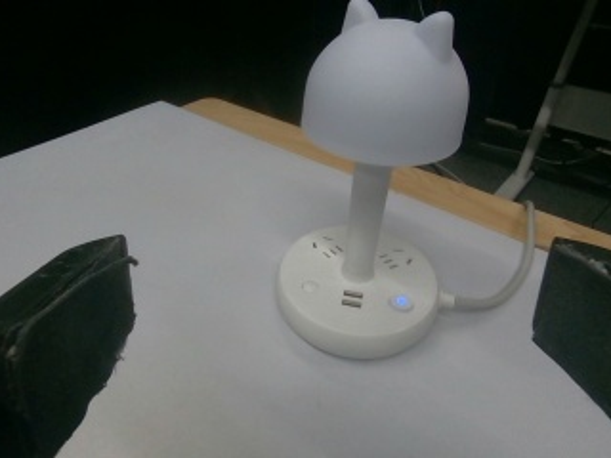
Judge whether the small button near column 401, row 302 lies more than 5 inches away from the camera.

Yes.

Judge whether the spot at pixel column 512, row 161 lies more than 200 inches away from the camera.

No.

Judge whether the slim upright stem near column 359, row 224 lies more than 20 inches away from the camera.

No.

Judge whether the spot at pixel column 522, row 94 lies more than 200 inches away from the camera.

No.

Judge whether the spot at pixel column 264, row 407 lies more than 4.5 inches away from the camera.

Yes.

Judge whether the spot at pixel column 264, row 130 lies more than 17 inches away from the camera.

Yes.

